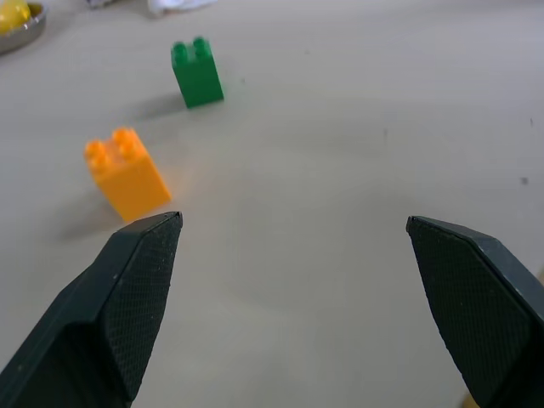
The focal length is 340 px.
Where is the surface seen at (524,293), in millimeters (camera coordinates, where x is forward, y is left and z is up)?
(61, -47, -16)

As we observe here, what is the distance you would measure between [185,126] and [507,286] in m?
0.262

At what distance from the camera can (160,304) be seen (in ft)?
0.268

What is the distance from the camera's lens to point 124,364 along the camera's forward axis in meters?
0.064

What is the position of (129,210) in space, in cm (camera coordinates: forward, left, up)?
(21.0, 8.9, -0.3)

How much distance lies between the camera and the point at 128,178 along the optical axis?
0.197m

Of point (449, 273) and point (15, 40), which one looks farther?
point (15, 40)

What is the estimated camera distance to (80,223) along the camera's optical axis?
0.218m

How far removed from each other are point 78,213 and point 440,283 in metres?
0.224

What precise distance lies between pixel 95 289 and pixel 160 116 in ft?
0.875

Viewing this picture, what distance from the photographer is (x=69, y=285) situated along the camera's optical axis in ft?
0.206

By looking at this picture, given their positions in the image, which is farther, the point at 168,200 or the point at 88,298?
the point at 168,200

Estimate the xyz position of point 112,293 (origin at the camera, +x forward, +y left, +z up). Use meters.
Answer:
(0.061, 0.029, -0.016)

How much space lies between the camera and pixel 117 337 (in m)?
0.062

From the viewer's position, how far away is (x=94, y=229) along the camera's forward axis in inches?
8.37

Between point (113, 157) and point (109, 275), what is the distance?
0.156 metres

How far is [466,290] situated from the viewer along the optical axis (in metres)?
0.073

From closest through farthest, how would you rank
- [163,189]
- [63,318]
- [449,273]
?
[63,318]
[449,273]
[163,189]

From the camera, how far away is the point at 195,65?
28.0 cm

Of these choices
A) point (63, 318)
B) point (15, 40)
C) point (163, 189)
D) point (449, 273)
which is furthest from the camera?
point (15, 40)

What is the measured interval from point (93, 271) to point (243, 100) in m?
0.253
